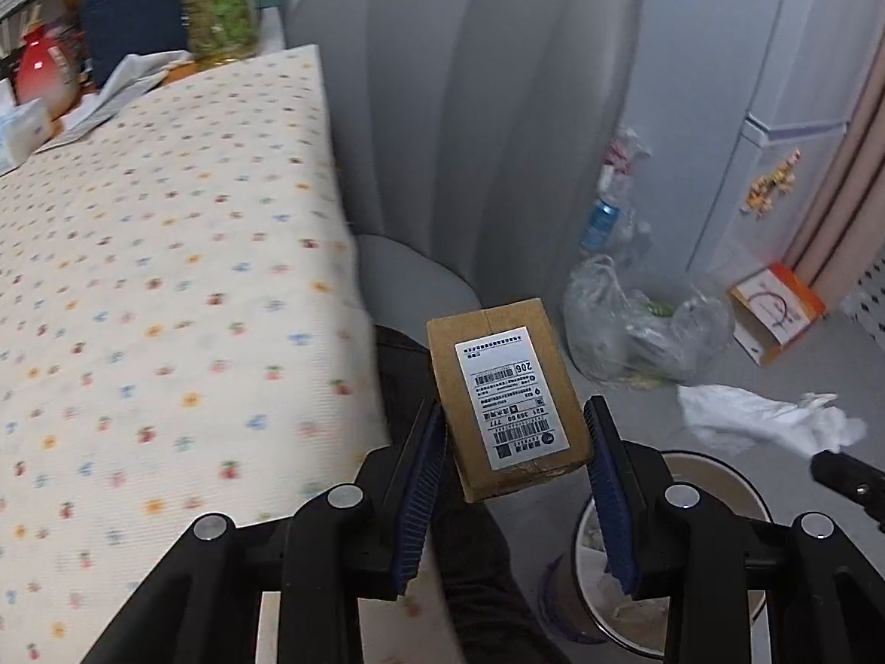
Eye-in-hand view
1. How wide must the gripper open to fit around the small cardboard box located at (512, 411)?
Approx. 31 mm
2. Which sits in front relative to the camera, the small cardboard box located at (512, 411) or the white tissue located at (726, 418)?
The small cardboard box
